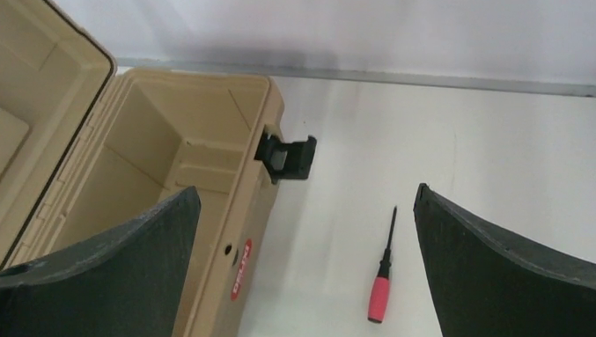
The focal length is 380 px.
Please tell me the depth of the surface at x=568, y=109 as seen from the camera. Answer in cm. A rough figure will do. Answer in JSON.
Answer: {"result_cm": 57}
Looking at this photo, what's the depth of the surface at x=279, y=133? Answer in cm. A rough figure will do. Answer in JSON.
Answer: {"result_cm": 48}
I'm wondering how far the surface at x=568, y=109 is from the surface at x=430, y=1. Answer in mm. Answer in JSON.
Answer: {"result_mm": 282}
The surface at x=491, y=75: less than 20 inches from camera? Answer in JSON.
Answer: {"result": false}
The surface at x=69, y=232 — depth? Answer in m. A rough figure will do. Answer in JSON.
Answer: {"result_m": 0.47}
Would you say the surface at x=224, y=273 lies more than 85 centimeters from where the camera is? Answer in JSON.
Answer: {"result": false}
